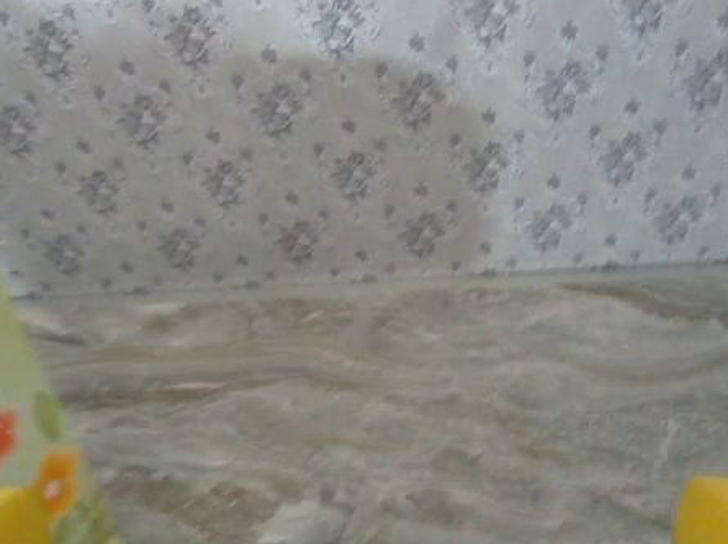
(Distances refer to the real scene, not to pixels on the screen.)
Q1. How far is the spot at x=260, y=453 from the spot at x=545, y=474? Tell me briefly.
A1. Around 7.6 in, point to point.

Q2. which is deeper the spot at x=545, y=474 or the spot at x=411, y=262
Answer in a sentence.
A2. It would be the spot at x=411, y=262.

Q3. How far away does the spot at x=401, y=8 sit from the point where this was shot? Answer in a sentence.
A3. The depth is 19.0 in.

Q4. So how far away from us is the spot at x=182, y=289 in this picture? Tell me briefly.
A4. About 24.5 in from the camera.

